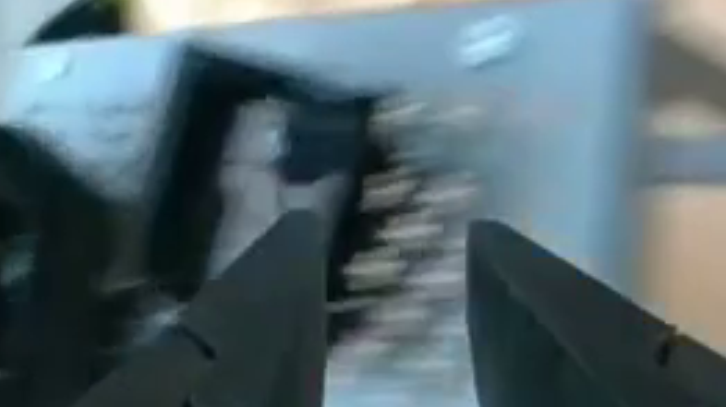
Straight-line distance, the surface at <167, 170> to the surface at <361, 203>: five centimetres.
The 3D distance between the surface at <170, 4> and the surface at <87, 339> comes to thirty-three centimetres.
The distance of the surface at <694, 175> from the surface at <206, 405> is about twenty-seven centimetres.
Checking the surface at <170, 4> against the surface at <231, 389>, the one with less depth is the surface at <231, 389>.
Out of the surface at <361, 203> and the surface at <694, 175>, the one further from the camera is the surface at <694, 175>.
